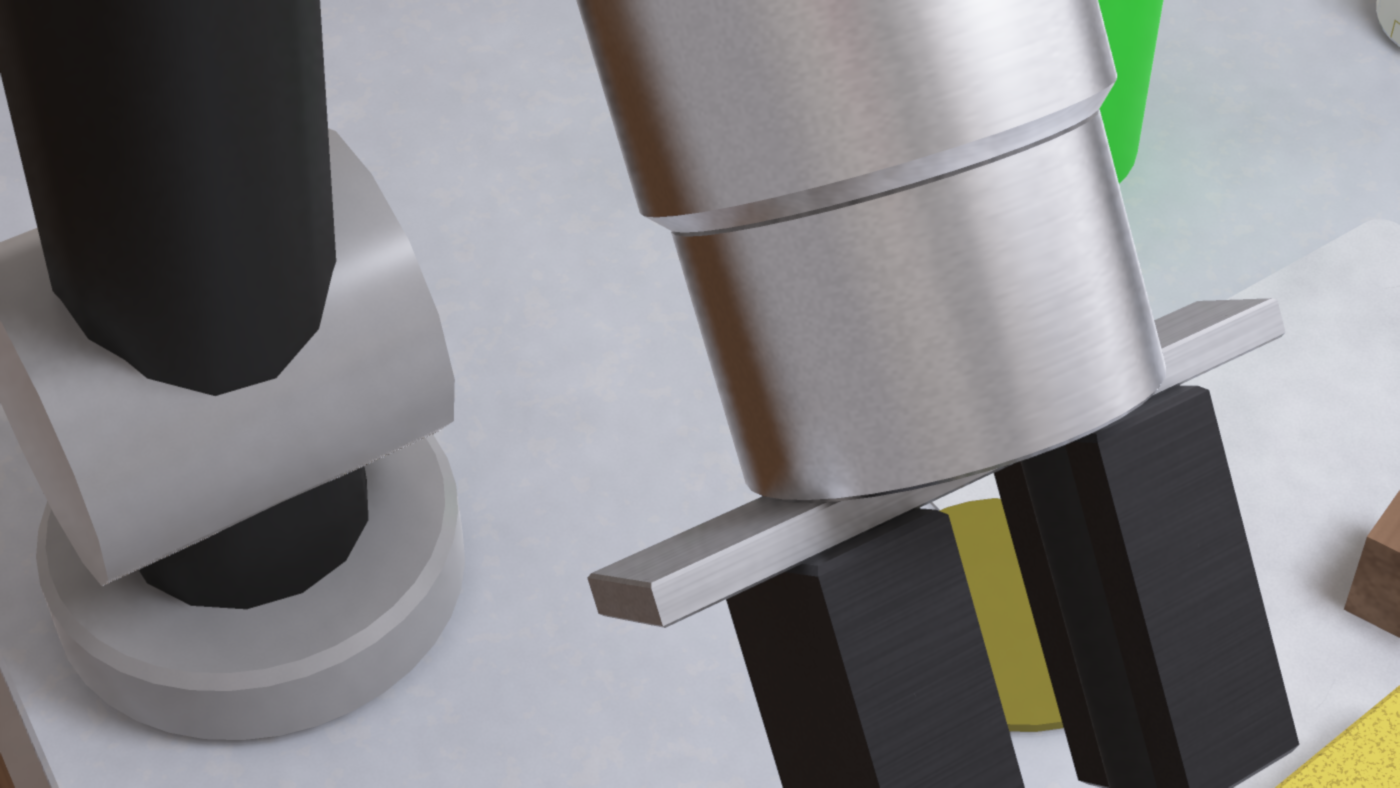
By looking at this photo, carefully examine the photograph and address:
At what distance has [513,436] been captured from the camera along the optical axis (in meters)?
0.829

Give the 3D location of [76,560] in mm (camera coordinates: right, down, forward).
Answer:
(-206, 55, 746)

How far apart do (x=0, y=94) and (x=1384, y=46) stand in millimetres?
596

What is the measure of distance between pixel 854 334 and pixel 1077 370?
29 mm

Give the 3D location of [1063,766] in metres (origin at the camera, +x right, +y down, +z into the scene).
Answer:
(0.117, 0.120, 0.728)

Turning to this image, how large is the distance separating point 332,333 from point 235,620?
118 mm

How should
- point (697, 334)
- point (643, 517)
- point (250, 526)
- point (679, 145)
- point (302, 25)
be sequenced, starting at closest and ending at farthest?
point (679, 145)
point (302, 25)
point (250, 526)
point (643, 517)
point (697, 334)

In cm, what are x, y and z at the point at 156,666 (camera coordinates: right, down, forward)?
(-17.2, 8.6, 71.6)

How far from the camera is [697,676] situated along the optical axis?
29.69 inches

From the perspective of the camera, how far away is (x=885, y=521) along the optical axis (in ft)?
0.968

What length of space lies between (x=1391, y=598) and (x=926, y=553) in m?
0.501

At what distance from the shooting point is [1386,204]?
0.910 meters

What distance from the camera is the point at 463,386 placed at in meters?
0.847

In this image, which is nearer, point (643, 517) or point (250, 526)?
point (250, 526)

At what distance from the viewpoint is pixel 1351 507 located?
2.622 ft

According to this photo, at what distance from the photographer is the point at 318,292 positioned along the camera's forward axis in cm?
65.1

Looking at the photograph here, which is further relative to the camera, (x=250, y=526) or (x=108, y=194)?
(x=250, y=526)

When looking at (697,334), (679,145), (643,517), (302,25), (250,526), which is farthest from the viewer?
(697,334)

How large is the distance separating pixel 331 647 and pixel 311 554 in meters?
0.031

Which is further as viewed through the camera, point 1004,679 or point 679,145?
point 1004,679

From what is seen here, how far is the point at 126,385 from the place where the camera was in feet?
2.104

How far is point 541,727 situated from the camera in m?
0.741

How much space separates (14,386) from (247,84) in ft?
0.559
